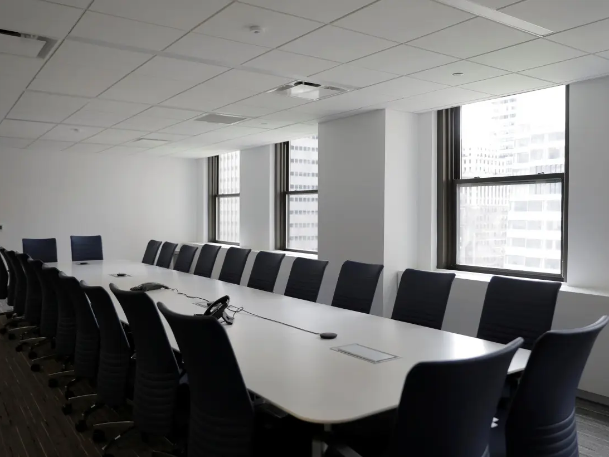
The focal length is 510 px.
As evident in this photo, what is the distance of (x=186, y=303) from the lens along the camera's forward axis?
4.35m

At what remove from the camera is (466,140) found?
6.14 meters

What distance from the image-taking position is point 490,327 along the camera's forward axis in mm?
3445

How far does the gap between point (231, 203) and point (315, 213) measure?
2862 millimetres

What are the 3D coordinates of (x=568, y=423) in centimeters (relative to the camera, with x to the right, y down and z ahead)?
(115, 85, 219)

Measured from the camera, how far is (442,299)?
375 centimetres

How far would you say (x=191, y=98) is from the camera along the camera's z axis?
555 cm

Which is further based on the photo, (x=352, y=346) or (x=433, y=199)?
(x=433, y=199)

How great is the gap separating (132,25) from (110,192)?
24.8 feet

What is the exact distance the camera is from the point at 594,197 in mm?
4641

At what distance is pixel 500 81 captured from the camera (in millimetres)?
4775

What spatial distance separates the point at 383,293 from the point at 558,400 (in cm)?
402

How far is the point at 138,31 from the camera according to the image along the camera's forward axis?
3.55 metres

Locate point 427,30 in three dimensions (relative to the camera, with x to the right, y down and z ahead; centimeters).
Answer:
(85, -136, 348)

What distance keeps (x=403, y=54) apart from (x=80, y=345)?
10.9 ft

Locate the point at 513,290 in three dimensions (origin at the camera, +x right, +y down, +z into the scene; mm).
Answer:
(1412, 420, 3400)

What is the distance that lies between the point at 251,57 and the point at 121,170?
286 inches

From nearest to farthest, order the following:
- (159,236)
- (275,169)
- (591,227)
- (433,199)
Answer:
(591,227), (433,199), (275,169), (159,236)

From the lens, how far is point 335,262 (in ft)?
22.2

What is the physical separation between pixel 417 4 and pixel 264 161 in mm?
6355

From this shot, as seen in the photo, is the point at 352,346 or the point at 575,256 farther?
the point at 575,256

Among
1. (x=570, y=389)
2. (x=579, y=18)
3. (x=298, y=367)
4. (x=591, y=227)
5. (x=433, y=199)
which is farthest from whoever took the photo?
(x=433, y=199)
